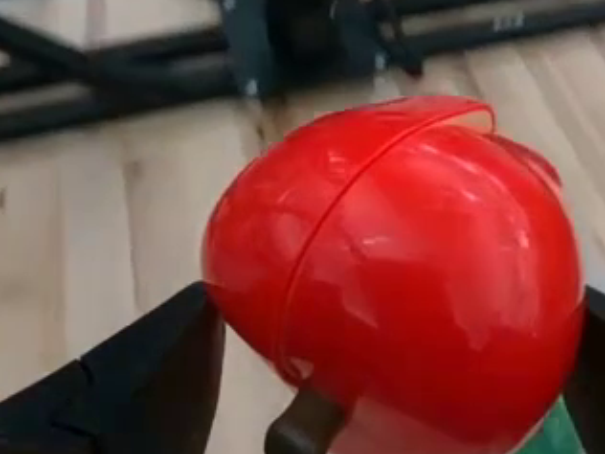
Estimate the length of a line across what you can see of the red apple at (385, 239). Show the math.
Actual span ≈ 5.2 cm
Edges: (296, 130), (536, 424)
Apparent span = √((536 − 296)² + (424 − 130)²) = 380 px
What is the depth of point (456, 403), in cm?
7.6
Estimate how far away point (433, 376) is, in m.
0.075
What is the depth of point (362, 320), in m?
0.076
